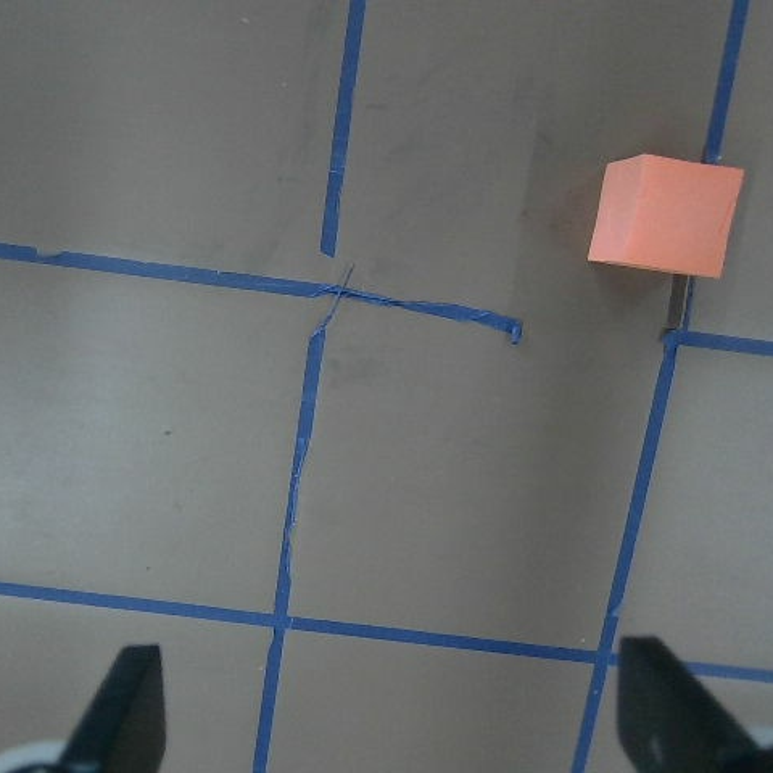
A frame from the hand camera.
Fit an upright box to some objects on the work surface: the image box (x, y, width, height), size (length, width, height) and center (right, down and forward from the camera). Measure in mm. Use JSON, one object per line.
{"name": "orange cube", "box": [588, 155, 156, 124], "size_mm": [64, 62, 58], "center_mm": [164, -103, 471]}

